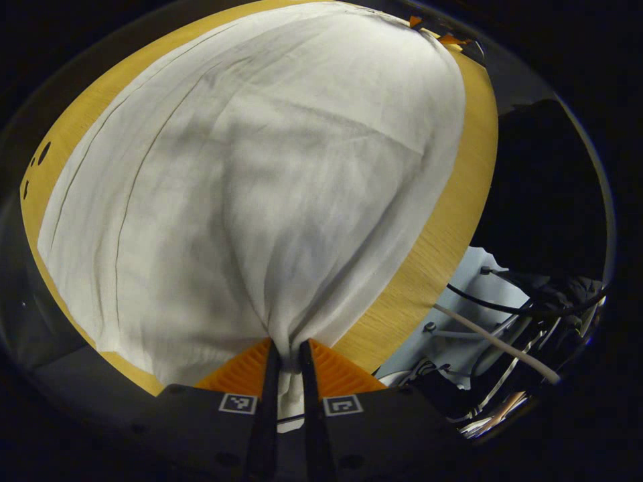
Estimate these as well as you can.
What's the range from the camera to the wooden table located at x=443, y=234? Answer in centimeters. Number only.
16.0

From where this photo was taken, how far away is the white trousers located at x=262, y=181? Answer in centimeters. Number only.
13.2

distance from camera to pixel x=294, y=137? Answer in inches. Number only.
5.4

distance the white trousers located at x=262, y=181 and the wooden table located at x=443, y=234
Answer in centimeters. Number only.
14.9

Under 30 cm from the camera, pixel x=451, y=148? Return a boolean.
True

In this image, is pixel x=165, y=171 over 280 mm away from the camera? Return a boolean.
False

